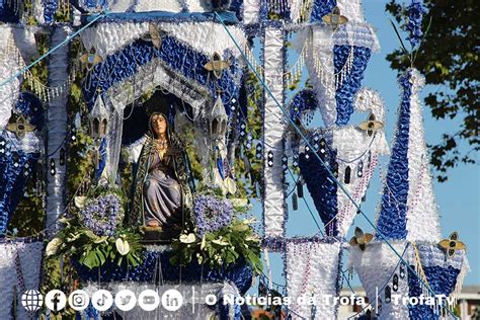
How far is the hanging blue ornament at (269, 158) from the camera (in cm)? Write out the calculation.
Edges: (270, 150), (270, 167)
True size ≈ 24.0 cm
Apparent size = 167 - 150 = 17 px
Focal length ≈ 1820 px
Depth = focal length × true size / apparent size = 1820 × 24.0 / 17 = 2569.4 cm
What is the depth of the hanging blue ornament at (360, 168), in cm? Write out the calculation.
Edges: (360, 160), (359, 177)
True size ≈ 24.6 cm
Apparent size = √((360 - 359)² + (177 - 160)²) = 17 px
Depth = focal length × true size / apparent size = 1820 × 24.6 / 17 = 2633.6 cm
